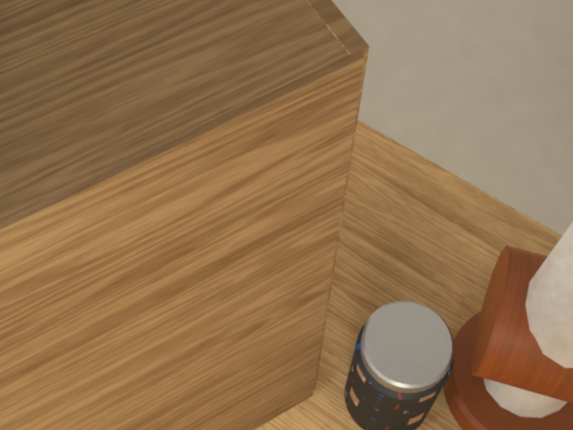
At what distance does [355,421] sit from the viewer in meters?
0.731

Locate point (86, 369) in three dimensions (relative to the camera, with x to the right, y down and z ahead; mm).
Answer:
(-103, 80, 449)

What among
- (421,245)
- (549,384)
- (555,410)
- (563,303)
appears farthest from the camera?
(421,245)

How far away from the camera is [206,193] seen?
37.3 cm

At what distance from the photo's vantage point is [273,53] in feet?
1.162

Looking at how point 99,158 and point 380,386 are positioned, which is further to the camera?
point 380,386

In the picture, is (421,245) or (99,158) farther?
(421,245)

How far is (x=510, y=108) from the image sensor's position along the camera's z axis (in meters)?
1.937

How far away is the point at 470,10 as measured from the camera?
207.4 cm

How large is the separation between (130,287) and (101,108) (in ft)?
0.324

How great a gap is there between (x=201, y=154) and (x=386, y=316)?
0.332 metres

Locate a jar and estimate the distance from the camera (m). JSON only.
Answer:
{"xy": [398, 369], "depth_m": 0.624}

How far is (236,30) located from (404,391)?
351 mm

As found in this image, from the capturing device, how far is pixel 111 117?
337mm

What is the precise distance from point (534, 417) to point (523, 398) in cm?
4.0

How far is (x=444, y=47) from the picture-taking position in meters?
2.018

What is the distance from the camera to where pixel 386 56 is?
200.1 cm

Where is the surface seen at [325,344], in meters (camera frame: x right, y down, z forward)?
(0.034, 0.115, 0.772)
